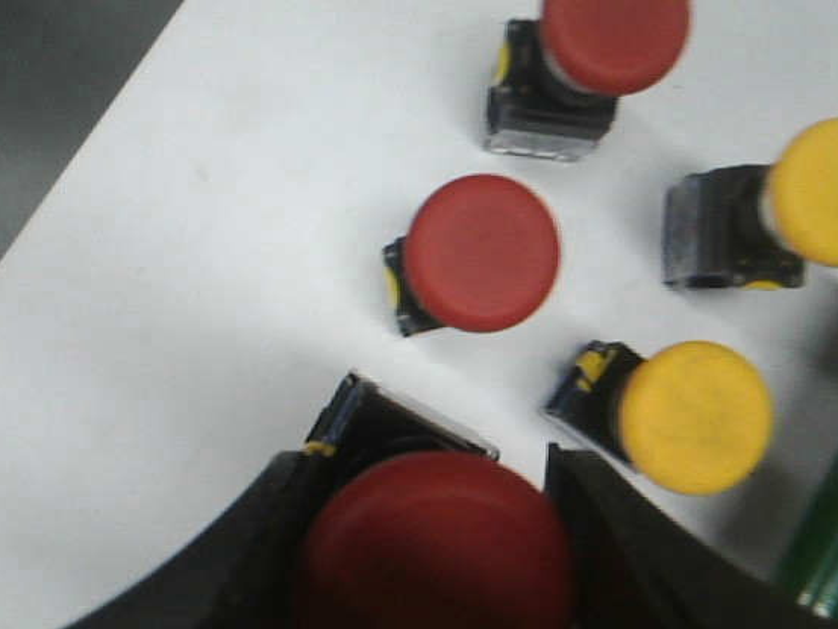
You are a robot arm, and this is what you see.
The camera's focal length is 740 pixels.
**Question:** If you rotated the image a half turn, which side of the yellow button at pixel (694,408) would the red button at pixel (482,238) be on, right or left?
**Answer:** right

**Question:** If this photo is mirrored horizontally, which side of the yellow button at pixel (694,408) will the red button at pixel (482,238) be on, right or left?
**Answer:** right

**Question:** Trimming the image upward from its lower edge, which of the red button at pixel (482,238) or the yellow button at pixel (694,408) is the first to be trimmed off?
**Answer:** the yellow button

